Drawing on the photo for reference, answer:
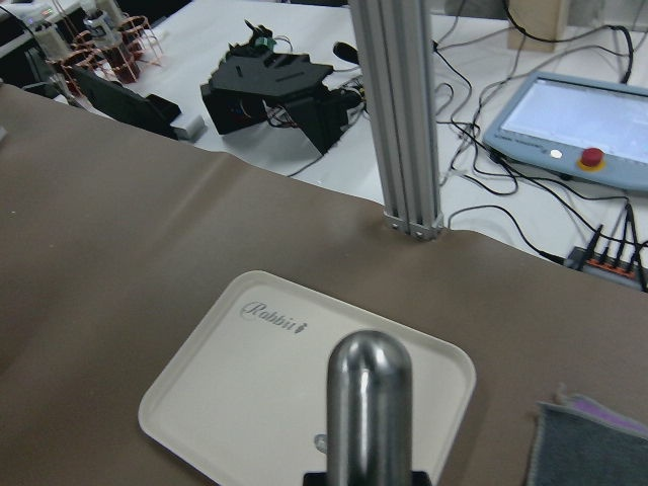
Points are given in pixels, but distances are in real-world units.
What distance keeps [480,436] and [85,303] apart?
1.707 ft

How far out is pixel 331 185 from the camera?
0.833m

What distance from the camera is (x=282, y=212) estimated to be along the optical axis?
0.666 meters

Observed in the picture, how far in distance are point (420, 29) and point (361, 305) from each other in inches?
11.54

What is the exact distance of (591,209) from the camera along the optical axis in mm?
675

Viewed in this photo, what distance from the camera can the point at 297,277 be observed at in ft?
1.915

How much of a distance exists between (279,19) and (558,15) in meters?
0.738

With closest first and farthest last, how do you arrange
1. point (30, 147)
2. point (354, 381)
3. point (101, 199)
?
1. point (354, 381)
2. point (101, 199)
3. point (30, 147)

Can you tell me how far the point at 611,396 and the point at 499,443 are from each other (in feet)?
0.360

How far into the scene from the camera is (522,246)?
0.659 meters

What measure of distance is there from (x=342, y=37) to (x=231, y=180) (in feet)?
2.042

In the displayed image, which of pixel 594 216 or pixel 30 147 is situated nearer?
pixel 594 216

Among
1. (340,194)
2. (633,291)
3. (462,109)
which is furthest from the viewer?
(462,109)

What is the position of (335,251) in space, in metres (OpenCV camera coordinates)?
(0.013, 0.013, 0.597)

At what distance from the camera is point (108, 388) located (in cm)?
54.1

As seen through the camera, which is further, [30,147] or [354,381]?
[30,147]

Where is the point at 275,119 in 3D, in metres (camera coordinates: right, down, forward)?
(-0.105, -0.258, 0.994)

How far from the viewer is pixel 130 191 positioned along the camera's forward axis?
30.56 inches

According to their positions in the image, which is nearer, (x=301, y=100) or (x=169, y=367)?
(x=169, y=367)

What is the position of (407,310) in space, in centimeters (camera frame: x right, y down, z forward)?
(9.1, 7.6, 51.9)

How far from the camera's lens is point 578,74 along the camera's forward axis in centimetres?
88.2

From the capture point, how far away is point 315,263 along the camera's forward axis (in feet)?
1.940

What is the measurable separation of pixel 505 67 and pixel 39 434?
985mm
